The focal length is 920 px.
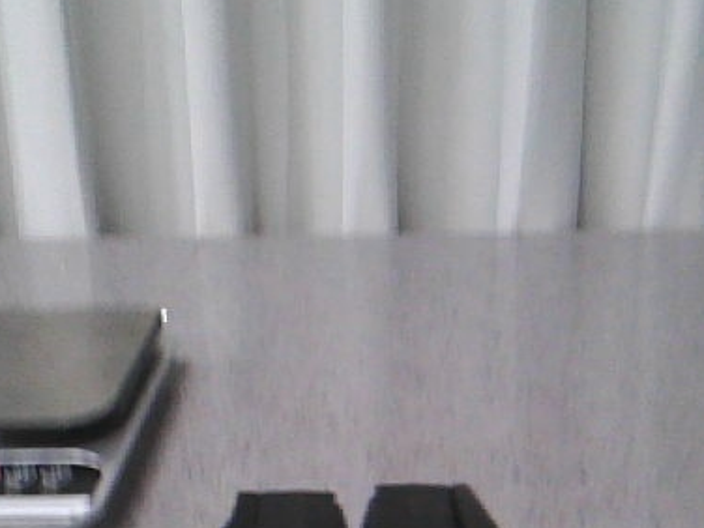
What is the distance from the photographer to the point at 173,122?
31.61 inches

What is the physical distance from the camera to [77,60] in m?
0.775

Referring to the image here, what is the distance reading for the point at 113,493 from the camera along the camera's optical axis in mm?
373

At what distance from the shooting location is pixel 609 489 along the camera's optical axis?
39.5 cm

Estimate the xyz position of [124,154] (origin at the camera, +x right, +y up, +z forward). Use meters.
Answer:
(-0.200, 0.096, 0.814)

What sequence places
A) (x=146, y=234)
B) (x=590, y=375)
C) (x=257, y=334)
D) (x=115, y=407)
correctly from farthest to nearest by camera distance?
(x=146, y=234), (x=257, y=334), (x=590, y=375), (x=115, y=407)

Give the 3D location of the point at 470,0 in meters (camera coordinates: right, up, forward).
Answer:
(0.096, 0.213, 0.764)

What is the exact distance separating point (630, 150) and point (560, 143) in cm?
6.0

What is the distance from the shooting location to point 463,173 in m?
0.808

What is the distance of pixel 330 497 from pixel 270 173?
0.719 m

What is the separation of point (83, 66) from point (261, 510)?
736mm

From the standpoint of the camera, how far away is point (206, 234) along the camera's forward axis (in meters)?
0.813

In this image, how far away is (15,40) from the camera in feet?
2.528

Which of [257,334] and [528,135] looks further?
[528,135]

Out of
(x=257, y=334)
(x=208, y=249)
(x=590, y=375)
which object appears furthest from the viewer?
(x=208, y=249)

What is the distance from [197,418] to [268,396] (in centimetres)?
4.3

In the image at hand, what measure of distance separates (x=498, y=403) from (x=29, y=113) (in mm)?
509

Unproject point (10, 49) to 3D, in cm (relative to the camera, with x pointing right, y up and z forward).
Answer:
(-28.4, 17.8, 77.5)

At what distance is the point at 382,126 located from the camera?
2.577ft

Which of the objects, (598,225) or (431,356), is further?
(598,225)

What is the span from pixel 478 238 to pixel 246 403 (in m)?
0.362

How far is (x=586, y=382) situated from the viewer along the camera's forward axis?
50.2cm

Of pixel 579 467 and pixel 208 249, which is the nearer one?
pixel 579 467
